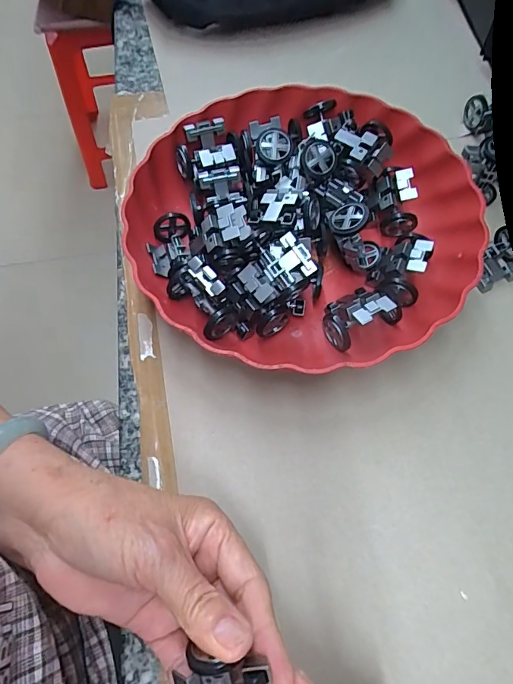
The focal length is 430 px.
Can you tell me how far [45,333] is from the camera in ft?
4.36

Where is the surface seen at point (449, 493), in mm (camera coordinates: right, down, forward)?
(120, 94, 269)

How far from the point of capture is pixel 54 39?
991 millimetres

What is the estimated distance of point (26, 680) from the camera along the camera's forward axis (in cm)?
20.0

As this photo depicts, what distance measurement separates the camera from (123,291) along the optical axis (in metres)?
0.34

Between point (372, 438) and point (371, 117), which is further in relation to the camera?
point (371, 117)

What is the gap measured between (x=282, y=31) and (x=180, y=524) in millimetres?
503

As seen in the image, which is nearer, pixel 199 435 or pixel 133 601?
pixel 133 601

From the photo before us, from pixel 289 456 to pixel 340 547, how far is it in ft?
0.20

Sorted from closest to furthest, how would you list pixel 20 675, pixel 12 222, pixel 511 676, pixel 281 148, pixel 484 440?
pixel 20 675 < pixel 511 676 < pixel 484 440 < pixel 281 148 < pixel 12 222

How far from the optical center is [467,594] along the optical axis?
0.24 meters

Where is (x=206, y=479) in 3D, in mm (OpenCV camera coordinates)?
(-32, 88, 276)

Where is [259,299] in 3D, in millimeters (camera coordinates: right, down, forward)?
(2, -29, 290)

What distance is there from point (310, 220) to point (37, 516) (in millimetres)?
248

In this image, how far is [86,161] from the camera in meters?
1.26

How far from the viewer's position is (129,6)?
0.49 meters

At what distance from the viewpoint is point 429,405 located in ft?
0.96

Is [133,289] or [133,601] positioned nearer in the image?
[133,601]

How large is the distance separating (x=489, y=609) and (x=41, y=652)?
237 millimetres

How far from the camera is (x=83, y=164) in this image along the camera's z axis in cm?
127.1

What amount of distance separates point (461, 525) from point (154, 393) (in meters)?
0.21

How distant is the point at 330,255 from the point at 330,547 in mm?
207

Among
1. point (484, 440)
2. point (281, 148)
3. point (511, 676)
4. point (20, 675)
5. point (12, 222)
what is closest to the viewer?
point (20, 675)
